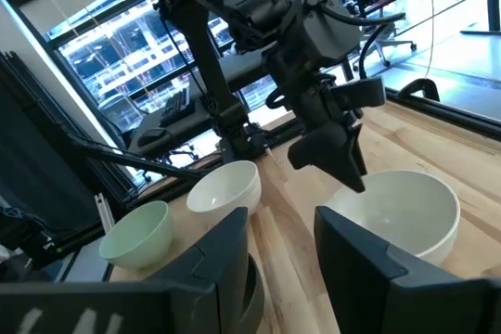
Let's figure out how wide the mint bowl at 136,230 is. 14.2 centimeters.
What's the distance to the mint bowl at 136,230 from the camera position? 63.6 centimeters.
